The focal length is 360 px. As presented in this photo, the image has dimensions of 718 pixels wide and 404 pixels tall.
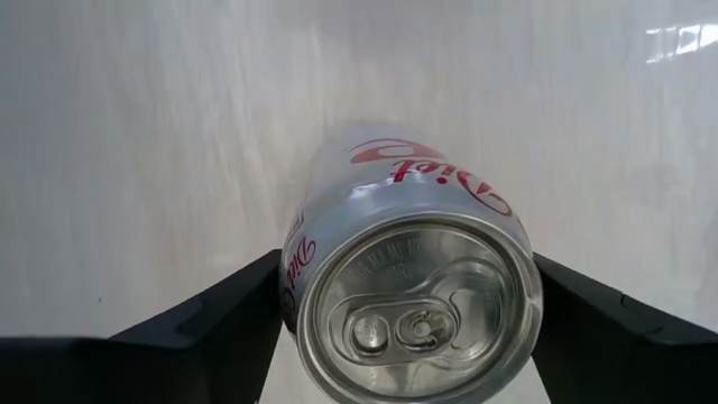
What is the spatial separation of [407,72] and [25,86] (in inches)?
7.83

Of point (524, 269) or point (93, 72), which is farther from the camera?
point (93, 72)

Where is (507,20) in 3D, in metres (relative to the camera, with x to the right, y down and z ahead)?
(0.074, -0.094, 0.183)

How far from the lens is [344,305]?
0.082 meters

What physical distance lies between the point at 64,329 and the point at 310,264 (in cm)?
21.1

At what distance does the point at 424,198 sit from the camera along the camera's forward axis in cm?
8.0

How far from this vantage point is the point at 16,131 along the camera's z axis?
0.191 m

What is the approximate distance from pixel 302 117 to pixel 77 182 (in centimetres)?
12.7

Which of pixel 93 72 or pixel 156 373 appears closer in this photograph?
pixel 156 373

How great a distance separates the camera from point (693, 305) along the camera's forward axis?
20.5 cm

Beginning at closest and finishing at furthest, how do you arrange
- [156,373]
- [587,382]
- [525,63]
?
[156,373], [587,382], [525,63]

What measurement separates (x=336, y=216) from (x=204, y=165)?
0.136 m

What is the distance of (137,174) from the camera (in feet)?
0.635

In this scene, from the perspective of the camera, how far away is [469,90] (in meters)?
0.188

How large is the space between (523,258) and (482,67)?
136 millimetres

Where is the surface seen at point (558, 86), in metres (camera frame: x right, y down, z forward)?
(0.102, -0.062, 0.187)

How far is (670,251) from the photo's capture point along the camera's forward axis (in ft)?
0.657

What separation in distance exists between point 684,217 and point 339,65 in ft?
0.672

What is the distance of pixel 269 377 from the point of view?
0.082 meters

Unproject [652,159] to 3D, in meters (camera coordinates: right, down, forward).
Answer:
(0.156, -0.025, 0.193)

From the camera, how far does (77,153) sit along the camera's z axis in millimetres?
192

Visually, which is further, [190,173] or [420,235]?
[190,173]

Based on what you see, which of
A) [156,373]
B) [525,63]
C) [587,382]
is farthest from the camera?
[525,63]
